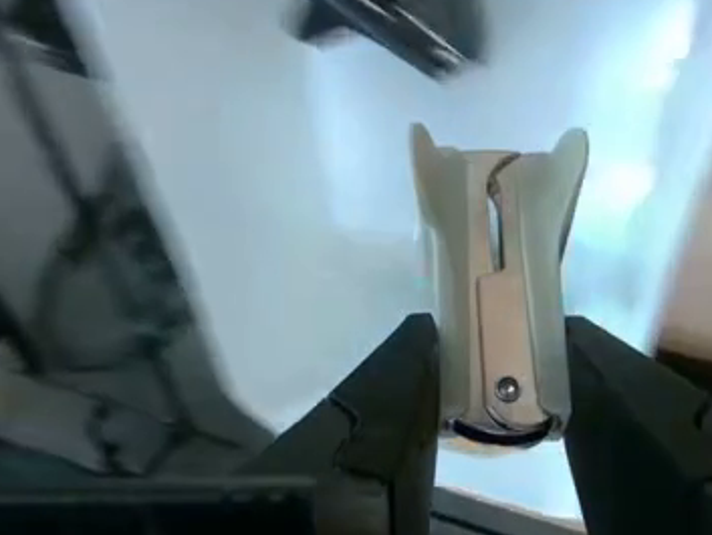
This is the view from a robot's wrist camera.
1. If you stretched a string from the spot at pixel [55, 108] straight to the spot at pixel [17, 249], how long would it be? Reply in plain English.
Roughly 2.6 feet.
2. If you stretched a string from the spot at pixel [83, 273] straight to the spot at pixel [606, 380], how long would it be? Reply in plain English.
Roughly 7.8 feet.
3. If you stretched a string from the spot at pixel [29, 469] straight to the spot at pixel [63, 463], how long would it be? Reply in plain English.
Roughly 0.5 feet.
4. Say whether the spot at pixel [17, 249] is located less than 3 feet from the camera that shot this. Return a boolean.
false
